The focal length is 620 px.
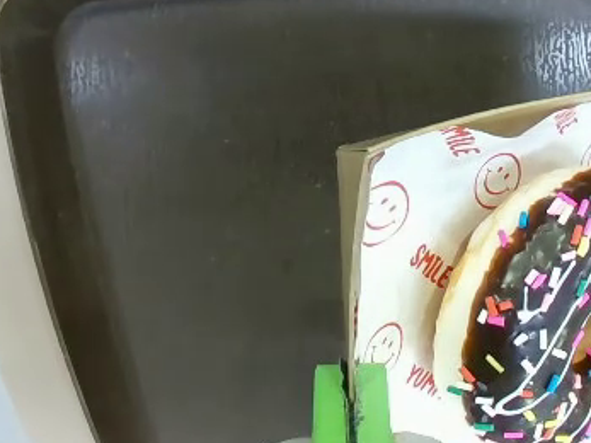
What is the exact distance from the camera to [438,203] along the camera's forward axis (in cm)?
15.1

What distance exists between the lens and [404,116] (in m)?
0.267

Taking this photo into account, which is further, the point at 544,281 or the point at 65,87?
the point at 65,87

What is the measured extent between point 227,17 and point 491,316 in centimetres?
17.3

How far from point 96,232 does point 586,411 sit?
23.2 centimetres

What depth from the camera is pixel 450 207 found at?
0.500 feet

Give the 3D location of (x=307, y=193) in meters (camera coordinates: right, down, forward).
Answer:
(0.005, -0.013, 0.283)

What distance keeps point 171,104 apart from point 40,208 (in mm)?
80

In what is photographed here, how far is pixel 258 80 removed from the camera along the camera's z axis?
26.5 centimetres

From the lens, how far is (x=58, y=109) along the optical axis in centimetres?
27.1

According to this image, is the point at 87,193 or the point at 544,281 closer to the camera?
the point at 544,281

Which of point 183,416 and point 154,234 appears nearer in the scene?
point 154,234

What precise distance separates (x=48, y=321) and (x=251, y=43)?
0.187 metres

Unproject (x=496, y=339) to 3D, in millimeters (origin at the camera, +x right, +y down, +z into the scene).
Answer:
(50, 30, 149)

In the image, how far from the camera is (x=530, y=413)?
6.33 inches

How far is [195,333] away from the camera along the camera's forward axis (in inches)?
12.40

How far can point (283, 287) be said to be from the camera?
0.302m

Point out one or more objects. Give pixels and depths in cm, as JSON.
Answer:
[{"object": "purple donut", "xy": [566, 314], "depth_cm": 15.4}, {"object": "held box", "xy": [406, 195], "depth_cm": 14.6}]
